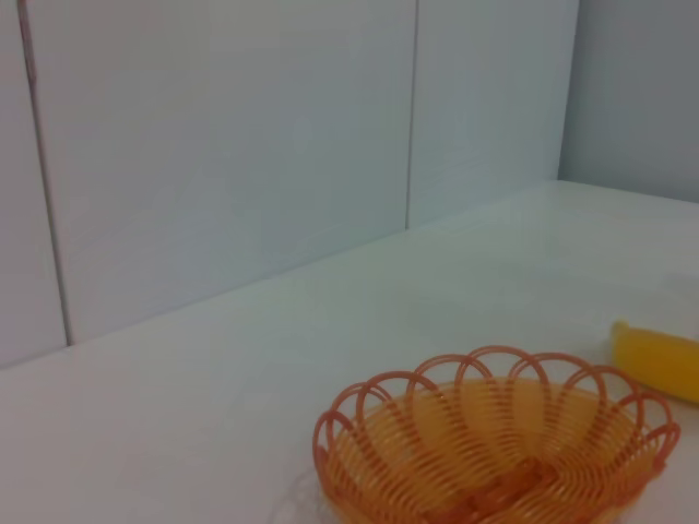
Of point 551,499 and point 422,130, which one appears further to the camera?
point 422,130

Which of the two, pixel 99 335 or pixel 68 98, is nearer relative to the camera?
pixel 68 98

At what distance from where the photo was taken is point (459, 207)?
798mm

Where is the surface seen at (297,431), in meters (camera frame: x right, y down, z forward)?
(-0.025, 0.095, 0.380)

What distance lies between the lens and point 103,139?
1.474 ft

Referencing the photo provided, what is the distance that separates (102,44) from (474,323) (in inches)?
12.91

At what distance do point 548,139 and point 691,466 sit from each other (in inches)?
25.17

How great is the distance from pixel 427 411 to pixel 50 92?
11.75 inches

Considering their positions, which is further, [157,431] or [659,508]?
[157,431]

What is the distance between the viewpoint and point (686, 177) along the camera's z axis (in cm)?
86.3

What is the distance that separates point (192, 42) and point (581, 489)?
1.247 ft

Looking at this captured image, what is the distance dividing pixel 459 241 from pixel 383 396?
1.245 feet

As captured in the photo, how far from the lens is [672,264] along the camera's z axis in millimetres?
637

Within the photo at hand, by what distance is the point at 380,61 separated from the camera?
0.628 meters

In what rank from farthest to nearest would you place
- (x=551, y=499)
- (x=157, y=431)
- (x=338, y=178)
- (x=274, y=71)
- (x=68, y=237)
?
(x=338, y=178) → (x=274, y=71) → (x=68, y=237) → (x=157, y=431) → (x=551, y=499)

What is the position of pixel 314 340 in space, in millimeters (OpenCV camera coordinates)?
(-21, 55, 488)

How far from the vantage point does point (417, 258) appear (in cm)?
65.2

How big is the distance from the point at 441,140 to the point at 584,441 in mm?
456

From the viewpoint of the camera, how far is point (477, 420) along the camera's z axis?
0.354 meters

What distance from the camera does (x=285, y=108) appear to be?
1.830ft

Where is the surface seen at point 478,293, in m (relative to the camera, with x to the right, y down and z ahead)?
(0.117, 0.024, 0.570)

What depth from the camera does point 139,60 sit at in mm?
453

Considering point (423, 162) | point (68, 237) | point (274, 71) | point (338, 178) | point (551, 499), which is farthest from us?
point (423, 162)
